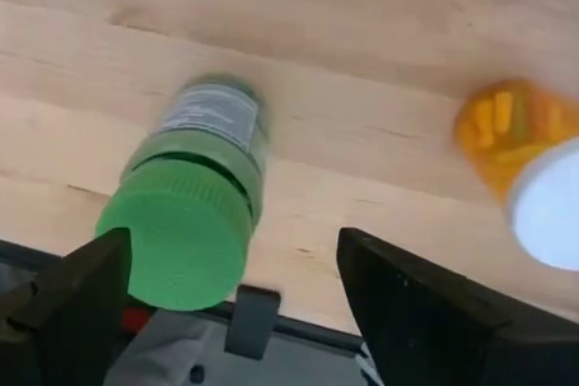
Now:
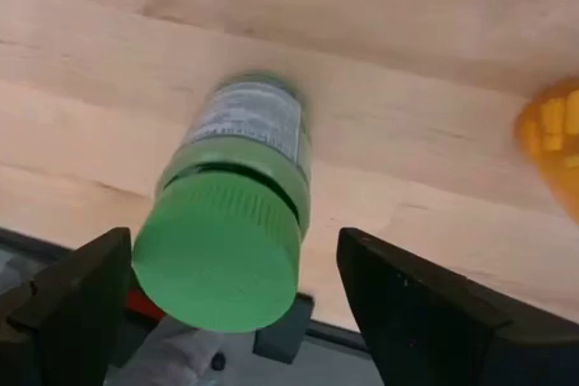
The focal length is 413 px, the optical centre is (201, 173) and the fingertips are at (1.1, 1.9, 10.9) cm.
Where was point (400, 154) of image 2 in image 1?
[351, 152]
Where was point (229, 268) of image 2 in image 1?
[185, 246]
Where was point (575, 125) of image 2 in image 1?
[503, 123]
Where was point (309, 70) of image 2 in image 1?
[267, 75]
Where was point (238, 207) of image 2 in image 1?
[194, 192]
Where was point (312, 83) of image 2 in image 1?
[270, 86]
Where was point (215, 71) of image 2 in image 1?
[179, 76]
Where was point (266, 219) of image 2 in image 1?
[219, 201]
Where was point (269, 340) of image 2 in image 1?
[239, 338]
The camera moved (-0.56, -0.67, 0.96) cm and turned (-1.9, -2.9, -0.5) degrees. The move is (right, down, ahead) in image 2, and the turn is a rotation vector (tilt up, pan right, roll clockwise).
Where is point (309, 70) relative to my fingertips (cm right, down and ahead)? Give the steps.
Match in image 1: (267, 75)
Lens distortion: small
With the camera's turn undone = (267, 75) rotated by (1.9, 2.9, 0.5) degrees = (290, 60)
Disparity in x = 290 - 309 = -19 px
Pixels from centre = 290 - 201 = 89 px
Depth = (focal length * move right - pixels from centre * move ahead) / disparity = (413 * (-0.56) - 89 * 0.96) / (-19) = (-231.28 - 85.44) / (-19) = -316.72 / (-19) = 16.7 cm
Right of the camera = (x - centre x) * depth / focal length = (309 - 201) * 16.7 / 413 = 4.4 cm
Down from the camera = (y - centre y) * depth / focal length = (70 - 173) * 16.7 / 413 = -4.2 cm
From the fingertips = (right, down, depth) - fingertips = (4.4, -4.2, 16.7) - (1.1, 1.9, 10.9) = (3.3, -6.1, 5.8) cm
If I closed now, would that point be between the fingertips? no
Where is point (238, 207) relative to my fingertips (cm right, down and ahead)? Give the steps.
Match in image 1: (194, 192)
Lens distortion: small
With the camera's turn undone = (194, 192) rotated by (1.9, 2.9, 0.5) degrees = (215, 178)
Disparity in y = 178 - 207 = -29 px
Pixels from centre = 178 - 173 = 5 px
Depth = (focal length * move down - pixels from centre * move ahead) / disparity = (413 * (-0.67) - 5 * 0.96) / (-29) = (-276.71 - 4.8) / (-29) = -281.51 / (-29) = 9.7 cm
Right of the camera = (x - centre x) * depth / focal length = (238 - 201) * 9.7 / 413 = 0.9 cm
Down from the camera = (y - centre y) * depth / focal length = (207 - 173) * 9.7 / 413 = 0.8 cm
From the fingertips = (right, down, depth) - fingertips = (0.9, 0.8, 9.7) - (1.1, 1.9, 10.9) = (-0.2, -1.1, -1.2) cm
If I closed now, would that point be between the fingertips? maybe
